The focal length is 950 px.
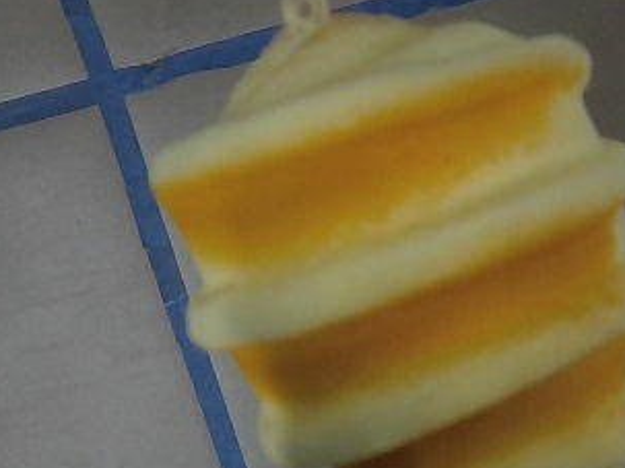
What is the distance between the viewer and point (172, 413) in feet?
1.289

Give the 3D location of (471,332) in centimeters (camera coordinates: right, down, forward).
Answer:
(1.8, 1.1, 10.6)

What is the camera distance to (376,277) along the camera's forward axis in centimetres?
10.4

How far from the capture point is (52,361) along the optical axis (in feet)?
1.290

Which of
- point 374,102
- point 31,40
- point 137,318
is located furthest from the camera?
point 137,318

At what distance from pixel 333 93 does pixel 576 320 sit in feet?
0.124

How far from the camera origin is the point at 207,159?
4.19 inches

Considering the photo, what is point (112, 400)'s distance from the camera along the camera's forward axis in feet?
1.295

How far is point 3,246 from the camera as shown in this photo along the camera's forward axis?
38.2cm

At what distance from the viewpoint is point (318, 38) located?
114 millimetres

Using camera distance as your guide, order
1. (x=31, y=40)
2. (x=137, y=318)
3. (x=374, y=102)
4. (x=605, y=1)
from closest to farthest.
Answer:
(x=374, y=102) → (x=605, y=1) → (x=31, y=40) → (x=137, y=318)

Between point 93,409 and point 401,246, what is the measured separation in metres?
0.315

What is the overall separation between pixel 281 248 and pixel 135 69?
0.861ft

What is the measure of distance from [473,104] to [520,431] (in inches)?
1.54

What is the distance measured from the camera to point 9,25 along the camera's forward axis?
0.357m

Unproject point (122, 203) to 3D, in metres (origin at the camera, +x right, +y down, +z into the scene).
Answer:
(-0.071, -0.012, 0.370)

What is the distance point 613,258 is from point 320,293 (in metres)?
0.035

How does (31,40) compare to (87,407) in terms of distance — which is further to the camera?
(87,407)

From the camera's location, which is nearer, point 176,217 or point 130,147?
point 176,217

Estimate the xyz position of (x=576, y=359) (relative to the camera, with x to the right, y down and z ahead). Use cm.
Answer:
(3.1, 1.5, 10.9)

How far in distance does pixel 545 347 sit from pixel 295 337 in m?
0.028

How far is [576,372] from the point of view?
0.112 meters

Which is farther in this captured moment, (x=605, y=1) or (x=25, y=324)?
(x=25, y=324)
